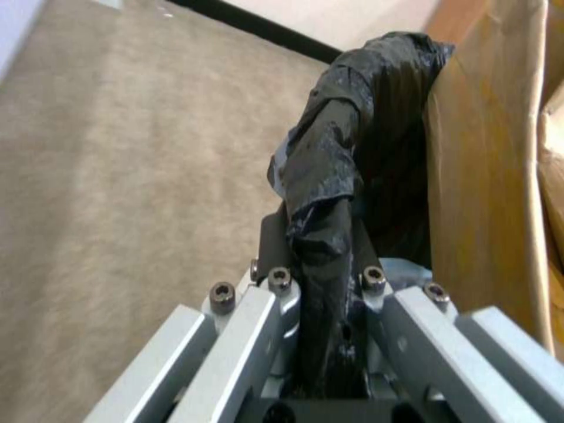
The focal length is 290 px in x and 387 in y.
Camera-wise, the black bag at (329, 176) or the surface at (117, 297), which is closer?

The black bag at (329, 176)

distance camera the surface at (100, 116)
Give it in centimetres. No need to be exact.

Around 54 cm

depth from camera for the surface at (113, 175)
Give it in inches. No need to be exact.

Around 19 in

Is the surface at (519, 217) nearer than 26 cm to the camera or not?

Yes

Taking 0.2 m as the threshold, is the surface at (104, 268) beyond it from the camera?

Yes

